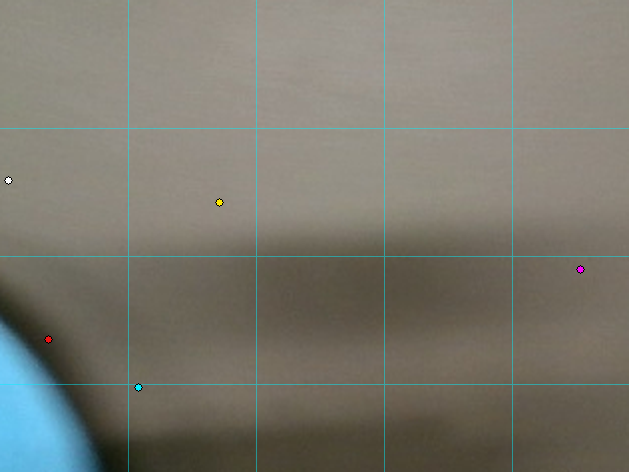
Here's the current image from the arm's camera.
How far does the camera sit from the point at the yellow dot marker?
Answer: 237mm
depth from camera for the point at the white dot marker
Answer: 239mm
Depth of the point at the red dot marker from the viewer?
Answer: 243mm
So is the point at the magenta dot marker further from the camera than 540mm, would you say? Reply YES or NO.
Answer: NO
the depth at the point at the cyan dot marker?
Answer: 243mm
